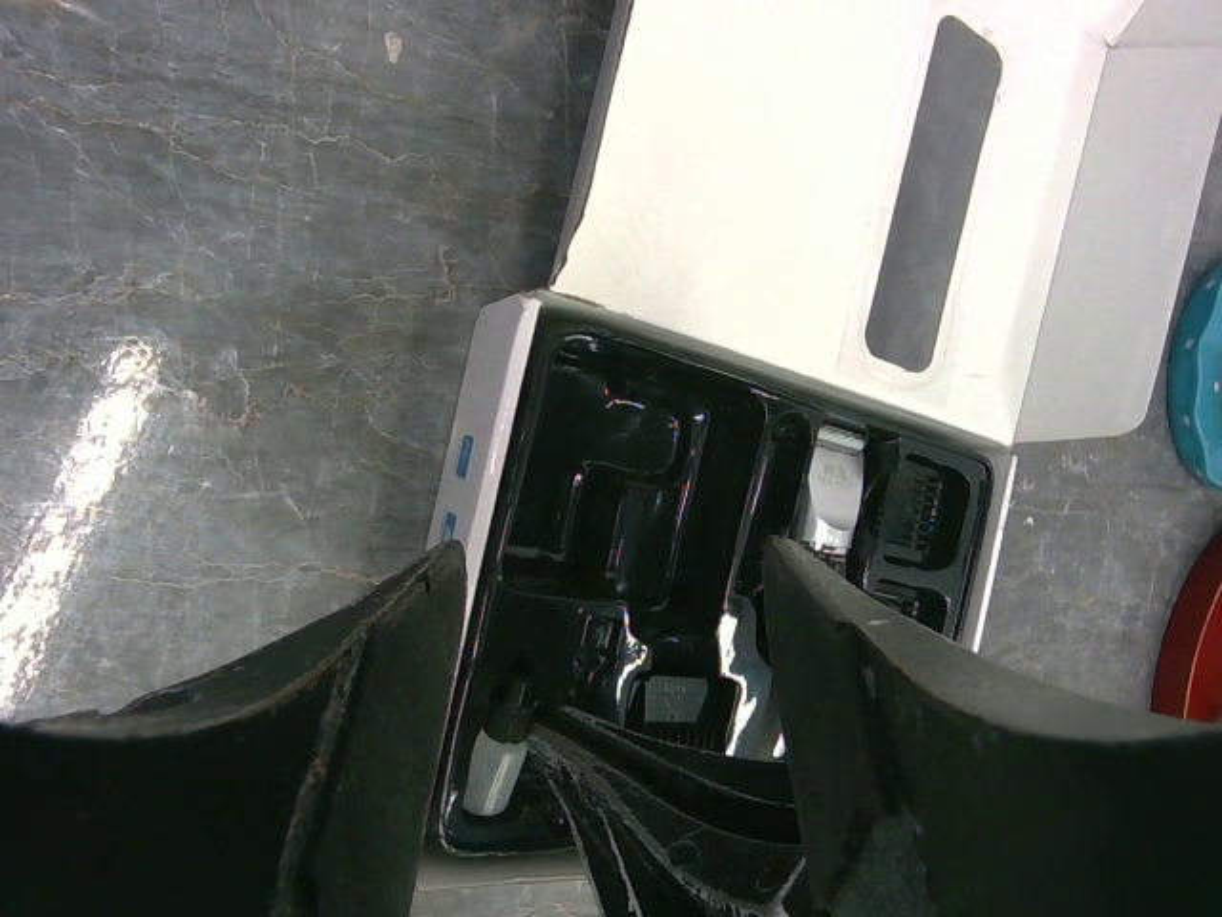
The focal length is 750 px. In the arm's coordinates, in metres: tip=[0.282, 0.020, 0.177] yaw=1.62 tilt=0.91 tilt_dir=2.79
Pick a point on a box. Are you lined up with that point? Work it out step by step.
Box: pixel (913, 211)
Going straight down, the gripper lands at: (457, 497)
Offset right in the picture ≈ 0.197 m
Offset up in the picture ≈ 0.115 m
Picture right, in the arm's axes = (cos(yaw), sin(yaw)) = (cos(1.62), sin(1.62)) = (-0.049, 0.999)
Picture up, in the arm's axes = (-sin(yaw), cos(yaw)) = (-0.999, -0.049)
Move = offset right · picture right + offset up · picture up = 0.197 · (-0.049, 0.999) + 0.115 · (-0.999, -0.049) = (-0.125, 0.191) m
New position = tip + move = (0.282, 0.020) + (-0.125, 0.191) = (0.157, 0.211) m
Length of the move = √((-0.125)² + 0.191²) = 0.228 m
Lined up (within 0.02 m)? 0.228 ≥ 0.02, so no
